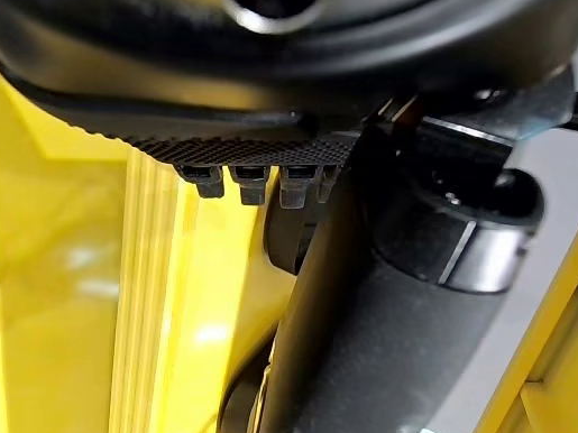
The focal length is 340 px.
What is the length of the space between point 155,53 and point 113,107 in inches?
0.71

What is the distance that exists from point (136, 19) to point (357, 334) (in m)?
0.062

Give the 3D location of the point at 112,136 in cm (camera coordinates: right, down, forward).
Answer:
(-4.0, -1.8, 7.6)

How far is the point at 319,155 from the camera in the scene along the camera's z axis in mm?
84

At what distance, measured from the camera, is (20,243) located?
47.4 centimetres

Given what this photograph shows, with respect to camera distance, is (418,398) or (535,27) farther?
(418,398)

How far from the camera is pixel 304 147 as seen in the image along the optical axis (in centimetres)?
8.0

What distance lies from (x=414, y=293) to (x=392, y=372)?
19 mm

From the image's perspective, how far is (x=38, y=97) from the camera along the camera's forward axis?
0.062 meters

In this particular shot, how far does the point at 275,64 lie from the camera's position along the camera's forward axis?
49mm

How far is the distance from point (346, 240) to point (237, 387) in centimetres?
39.9

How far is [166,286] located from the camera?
0.776ft

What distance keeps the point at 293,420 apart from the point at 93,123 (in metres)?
0.079

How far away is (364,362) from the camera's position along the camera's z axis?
2.61 inches

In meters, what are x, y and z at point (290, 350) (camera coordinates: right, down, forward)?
(0.000, 0.031, 0.077)

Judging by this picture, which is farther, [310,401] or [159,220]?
[159,220]

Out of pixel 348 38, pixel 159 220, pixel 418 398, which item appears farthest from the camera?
pixel 159 220

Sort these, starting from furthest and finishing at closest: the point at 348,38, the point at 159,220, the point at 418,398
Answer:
the point at 159,220
the point at 418,398
the point at 348,38

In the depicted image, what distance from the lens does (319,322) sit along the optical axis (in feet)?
0.224

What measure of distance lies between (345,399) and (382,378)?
0.011 metres

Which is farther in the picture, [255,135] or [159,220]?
[159,220]

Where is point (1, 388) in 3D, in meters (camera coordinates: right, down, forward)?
(-0.427, 0.256, 0.483)

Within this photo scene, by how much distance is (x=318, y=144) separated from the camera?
76mm
